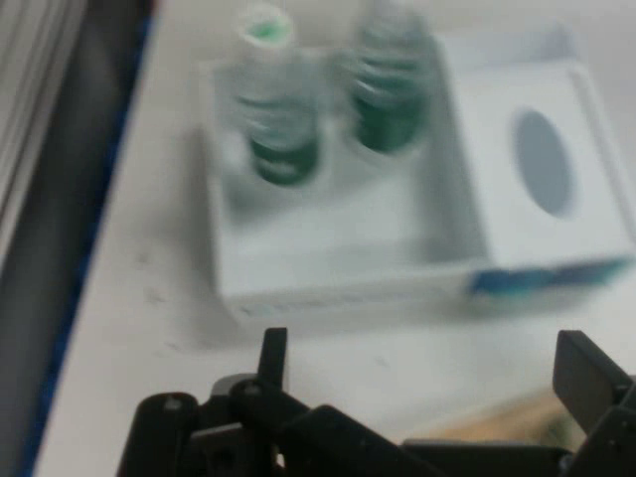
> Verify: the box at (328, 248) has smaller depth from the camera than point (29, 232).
Yes
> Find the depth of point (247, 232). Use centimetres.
52 cm
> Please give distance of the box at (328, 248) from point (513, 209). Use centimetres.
16 cm
